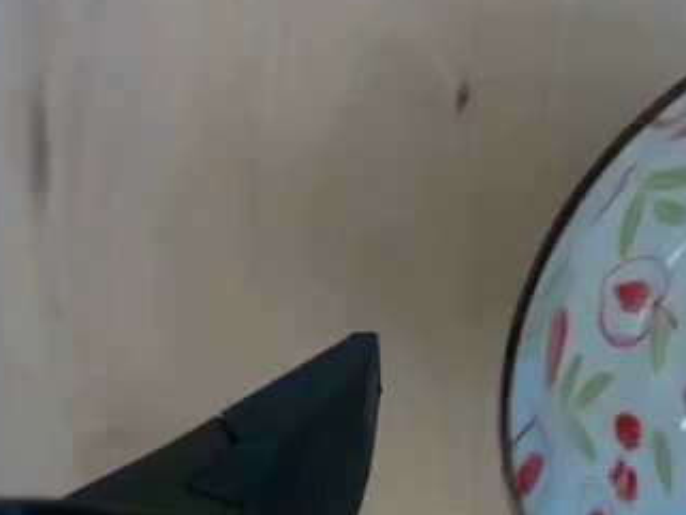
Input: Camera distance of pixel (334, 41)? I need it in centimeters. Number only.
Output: 14
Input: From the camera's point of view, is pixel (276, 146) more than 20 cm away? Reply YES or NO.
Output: NO.
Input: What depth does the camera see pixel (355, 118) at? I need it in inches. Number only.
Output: 6
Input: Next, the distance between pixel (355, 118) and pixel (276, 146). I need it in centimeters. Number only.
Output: 2
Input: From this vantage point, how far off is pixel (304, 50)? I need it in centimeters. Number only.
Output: 14
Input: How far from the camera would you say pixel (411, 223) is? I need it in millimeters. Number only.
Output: 151
